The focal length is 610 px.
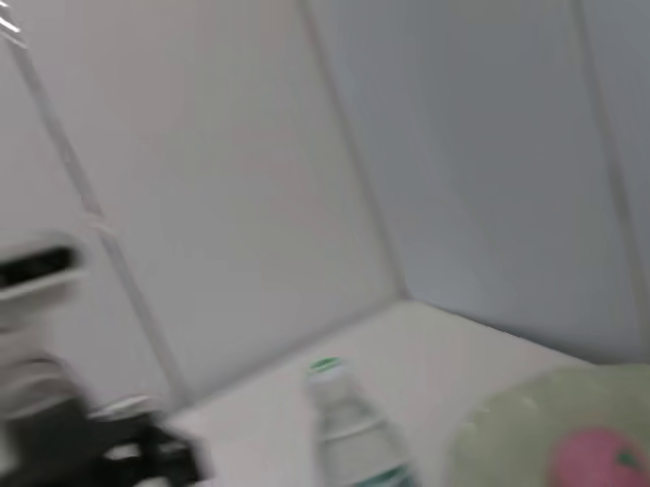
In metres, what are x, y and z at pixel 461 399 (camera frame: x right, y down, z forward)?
(0.133, 0.159, 0.635)

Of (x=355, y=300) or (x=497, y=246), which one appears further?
(x=355, y=300)

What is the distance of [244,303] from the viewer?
855mm

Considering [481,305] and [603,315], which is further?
[481,305]

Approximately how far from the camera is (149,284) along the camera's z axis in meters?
0.807

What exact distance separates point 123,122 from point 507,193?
0.472 m

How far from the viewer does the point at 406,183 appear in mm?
799

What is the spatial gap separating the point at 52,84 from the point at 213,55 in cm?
19.7

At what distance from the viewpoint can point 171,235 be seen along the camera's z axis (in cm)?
80.7

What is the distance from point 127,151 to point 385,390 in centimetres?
43.2

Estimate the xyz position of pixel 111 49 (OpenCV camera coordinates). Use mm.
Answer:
(-268, -239, 755)

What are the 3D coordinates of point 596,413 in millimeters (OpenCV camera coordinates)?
(213, 136, 500)

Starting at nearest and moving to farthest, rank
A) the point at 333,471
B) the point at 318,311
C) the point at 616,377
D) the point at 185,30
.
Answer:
1. the point at 333,471
2. the point at 616,377
3. the point at 185,30
4. the point at 318,311

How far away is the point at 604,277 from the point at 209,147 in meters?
0.501

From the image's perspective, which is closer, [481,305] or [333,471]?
[333,471]

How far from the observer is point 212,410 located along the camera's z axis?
789 millimetres

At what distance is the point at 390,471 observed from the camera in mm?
387

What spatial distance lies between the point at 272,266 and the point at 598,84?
0.497 meters

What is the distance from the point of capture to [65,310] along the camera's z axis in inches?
30.07

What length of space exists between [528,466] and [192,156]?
544 millimetres

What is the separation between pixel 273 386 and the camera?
0.797 metres

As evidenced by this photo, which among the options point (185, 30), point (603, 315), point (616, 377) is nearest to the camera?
point (616, 377)

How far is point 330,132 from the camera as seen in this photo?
86.3cm
